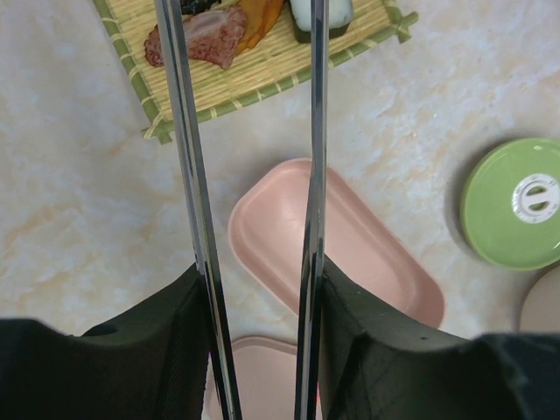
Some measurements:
1. Give me the range from the camera to the surface at (x=69, y=283). Answer in cm. Round it. Format: JSON
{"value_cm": 32}
2. Please report the distance between the lens and the surface at (x=114, y=84). Answer in cm. Round it. Format: JSON
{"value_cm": 30}
3. How far does the surface at (x=202, y=297) lie from the point of view of this shot (cm)? Round it. Format: JSON
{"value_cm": 10}
